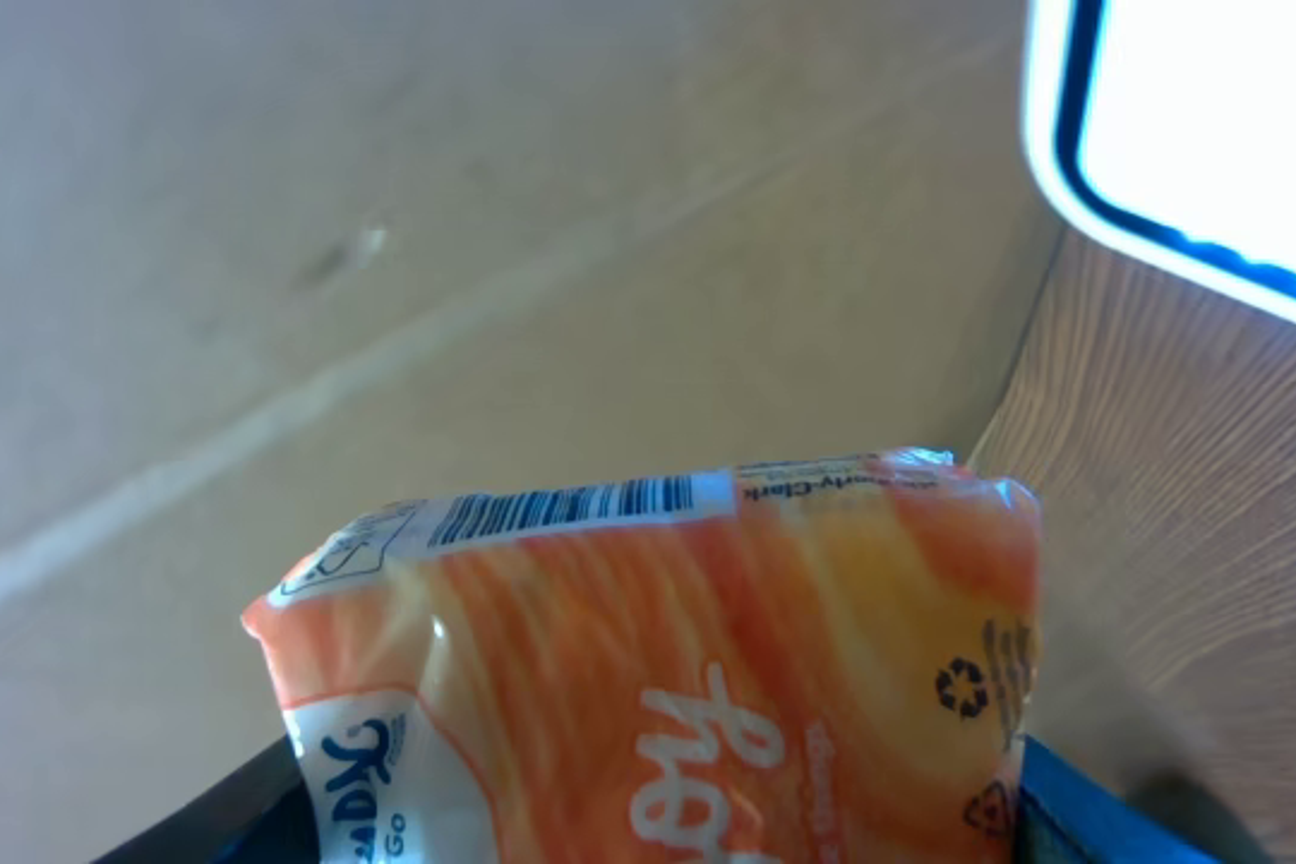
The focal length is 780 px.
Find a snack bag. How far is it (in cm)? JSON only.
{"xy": [690, 668], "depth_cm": 6.7}
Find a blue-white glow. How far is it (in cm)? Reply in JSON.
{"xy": [1258, 109], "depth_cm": 11.0}
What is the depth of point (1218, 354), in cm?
26.5
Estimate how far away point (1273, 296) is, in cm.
13.0
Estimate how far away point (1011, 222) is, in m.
0.307
